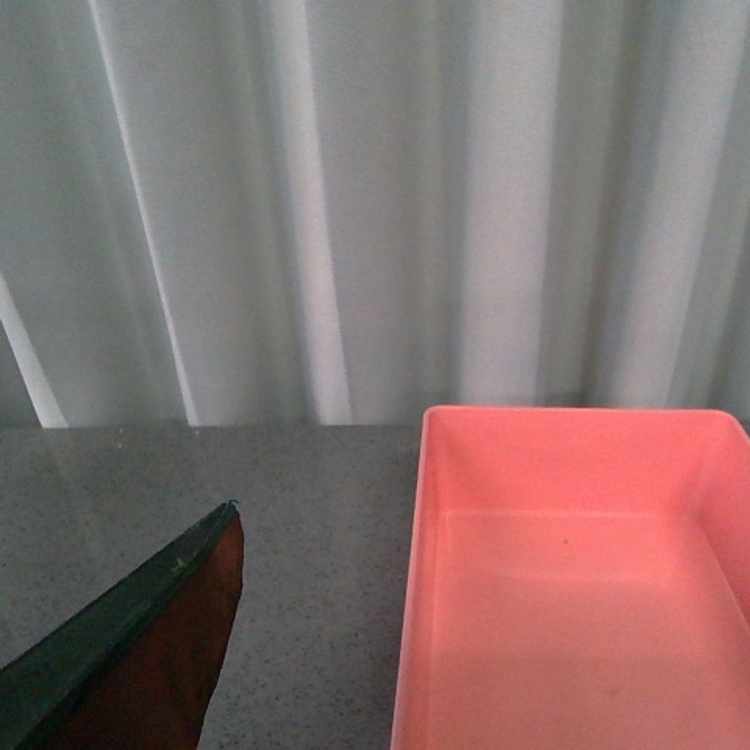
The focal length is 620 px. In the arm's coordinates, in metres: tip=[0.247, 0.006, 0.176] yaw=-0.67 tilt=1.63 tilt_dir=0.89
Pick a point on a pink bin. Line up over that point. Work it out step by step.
Pink bin: pixel (588, 610)
Where the gripper would land: below the picture
Error right in the picture ≈ 0.095 m
Error up in the picture ≈ 0.250 m
Picture right, in the arm's axes = (cos(yaw), sin(yaw)) = (cos(-0.67), sin(-0.67)) = (0.784, -0.621)
Picture up, in the arm's axes = (-sin(yaw), cos(yaw)) = (0.621, 0.784)
Move = error right × picture right + error up × picture up = 0.095 × (0.784, -0.621) + 0.250 × (0.621, 0.784) = (0.230, 0.137) m
New position = tip + move = (0.247, 0.006) + (0.230, 0.137) = (0.477, 0.143) m
Length of the move = √(0.230² + 0.137²) = 0.268 m
Lined up already (within 0.02 m)? 0.268 ≥ 0.02, so no
